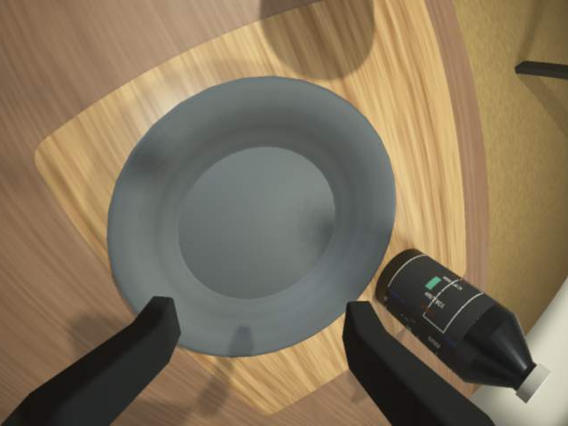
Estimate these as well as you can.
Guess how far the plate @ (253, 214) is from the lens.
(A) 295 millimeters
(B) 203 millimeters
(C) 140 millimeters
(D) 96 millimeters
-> (B)
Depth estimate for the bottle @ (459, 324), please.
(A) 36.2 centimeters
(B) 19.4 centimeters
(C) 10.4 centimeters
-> (B)
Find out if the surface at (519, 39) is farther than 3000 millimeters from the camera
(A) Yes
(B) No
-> (B)
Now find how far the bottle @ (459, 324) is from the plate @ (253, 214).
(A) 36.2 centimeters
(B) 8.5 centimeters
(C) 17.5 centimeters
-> (C)
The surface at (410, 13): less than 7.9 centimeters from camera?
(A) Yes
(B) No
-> (B)
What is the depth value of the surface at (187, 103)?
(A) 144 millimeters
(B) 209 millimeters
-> (A)
